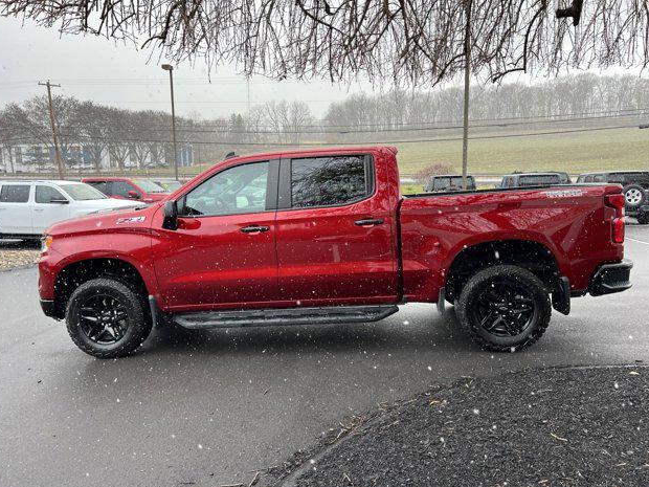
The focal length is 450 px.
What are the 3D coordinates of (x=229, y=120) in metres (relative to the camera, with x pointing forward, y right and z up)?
(25.90, -5.41, 7.00)

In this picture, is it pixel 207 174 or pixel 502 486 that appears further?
pixel 207 174

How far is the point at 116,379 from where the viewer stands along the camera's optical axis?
4043 mm

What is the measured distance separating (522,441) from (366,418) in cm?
101

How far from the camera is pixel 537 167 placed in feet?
160

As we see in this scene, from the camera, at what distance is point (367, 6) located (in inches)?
151

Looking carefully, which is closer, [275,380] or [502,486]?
[502,486]

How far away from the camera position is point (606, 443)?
2.49 meters

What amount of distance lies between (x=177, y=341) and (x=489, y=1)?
15.0 feet

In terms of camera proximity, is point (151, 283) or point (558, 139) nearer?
point (151, 283)

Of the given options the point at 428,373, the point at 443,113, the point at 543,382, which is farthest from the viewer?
the point at 443,113

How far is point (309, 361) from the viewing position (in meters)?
4.36

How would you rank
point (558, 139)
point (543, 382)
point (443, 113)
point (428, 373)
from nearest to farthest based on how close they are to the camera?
point (543, 382)
point (428, 373)
point (443, 113)
point (558, 139)

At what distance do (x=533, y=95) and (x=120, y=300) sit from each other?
115 ft

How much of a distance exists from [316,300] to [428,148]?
4002 cm

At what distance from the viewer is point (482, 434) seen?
2.66 metres

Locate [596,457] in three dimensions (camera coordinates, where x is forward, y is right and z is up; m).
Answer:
(2.36, 1.40, -1.10)

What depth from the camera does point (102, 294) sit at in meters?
4.51

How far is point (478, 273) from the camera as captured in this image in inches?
173

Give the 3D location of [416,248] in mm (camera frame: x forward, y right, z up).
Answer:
(4340, 873, -50)

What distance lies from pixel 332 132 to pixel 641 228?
38.5ft

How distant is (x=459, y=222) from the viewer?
428 cm

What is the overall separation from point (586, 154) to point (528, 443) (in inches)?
2501
